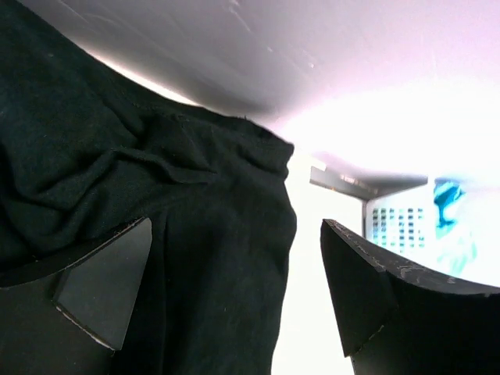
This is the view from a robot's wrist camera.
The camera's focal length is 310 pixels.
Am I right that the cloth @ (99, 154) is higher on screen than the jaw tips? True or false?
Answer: True
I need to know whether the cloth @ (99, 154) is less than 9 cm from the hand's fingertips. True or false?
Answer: True
